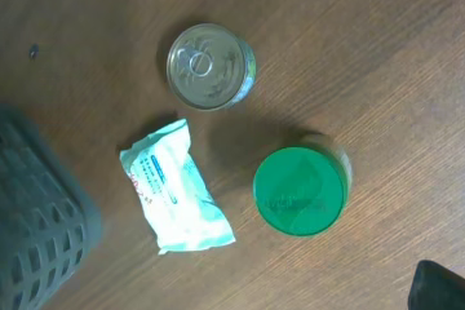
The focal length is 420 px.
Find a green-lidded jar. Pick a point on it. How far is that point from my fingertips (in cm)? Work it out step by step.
Where the fingertips would meet: pixel (199, 281), depth ≈ 9.5 cm
Green-lidded jar: pixel (302, 181), depth ≈ 29.6 cm
Ahead = object depth - fingertip depth = 29.6 - 9.5 = 20.1 cm
Right of the fingertips ≈ 7.3 cm
Down from the fingertips ≈ 0.3 cm
Distance = sqrt(ahead^2 + right^2 + down^2) = sqrt(20.1^2 + 7.3^2 + 0.3^2) = 21.4 cm
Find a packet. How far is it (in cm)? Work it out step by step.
Position in the image: (182, 213)
Edges: (150, 135), (198, 249)
Apparent size = sqrt((198 - 150)^2 + (249 - 135)^2) = 124 px
Real size ≈ 11.6 cm
Depth = focal length * real size / apparent size = 420 * 11.6 / 124 = 39.3 cm
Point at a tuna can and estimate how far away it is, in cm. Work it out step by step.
Position in the image: (211, 60)
Edges: (173, 43), (246, 94)
Apparent size = sqrt((246 - 173)^2 + (94 - 43)^2) = 89 px
Real size ≈ 8.0 cm
Depth = focal length * real size / apparent size = 420 * 8.0 / 89 = 37.8 cm
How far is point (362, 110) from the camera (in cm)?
35.3
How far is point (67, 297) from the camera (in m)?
0.500
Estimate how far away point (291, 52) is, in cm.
37.1
